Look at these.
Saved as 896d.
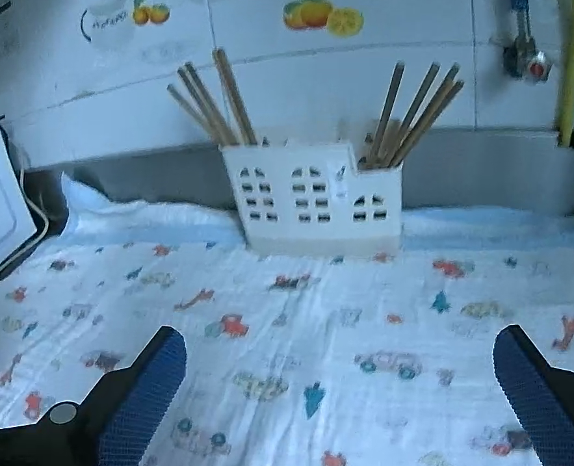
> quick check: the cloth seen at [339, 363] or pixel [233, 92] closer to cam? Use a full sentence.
The cloth seen at [339, 363] and pixel [233, 92] differ in depth, and the closer of them is the cloth seen at [339, 363].
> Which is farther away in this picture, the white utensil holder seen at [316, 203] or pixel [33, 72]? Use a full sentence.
Of the two, the white utensil holder seen at [316, 203] and pixel [33, 72], the farther is pixel [33, 72].
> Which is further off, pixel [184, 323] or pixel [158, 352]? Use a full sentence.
Between pixel [158, 352] and pixel [184, 323], the one that lies farther from the camera is pixel [184, 323].
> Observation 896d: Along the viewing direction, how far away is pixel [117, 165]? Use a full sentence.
The depth of pixel [117, 165] is 61.1 centimeters.
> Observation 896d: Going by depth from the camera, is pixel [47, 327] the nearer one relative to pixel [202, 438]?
no
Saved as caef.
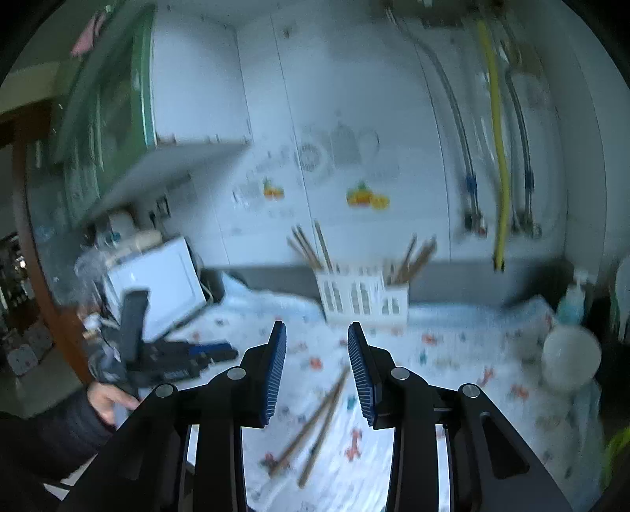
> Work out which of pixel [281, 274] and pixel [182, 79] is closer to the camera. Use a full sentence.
Comparing how far pixel [281, 274] and pixel [182, 79] are from the camera, the nearer is pixel [182, 79].
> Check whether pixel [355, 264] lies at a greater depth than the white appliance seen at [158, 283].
no
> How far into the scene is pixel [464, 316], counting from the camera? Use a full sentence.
The distance between the lens and pixel [464, 316] is 46.3 centimeters.
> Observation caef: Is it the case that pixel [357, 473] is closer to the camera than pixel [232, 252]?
yes
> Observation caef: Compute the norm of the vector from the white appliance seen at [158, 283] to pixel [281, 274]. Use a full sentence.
The segment joining the white appliance seen at [158, 283] and pixel [281, 274] has a length of 38.8 centimeters.
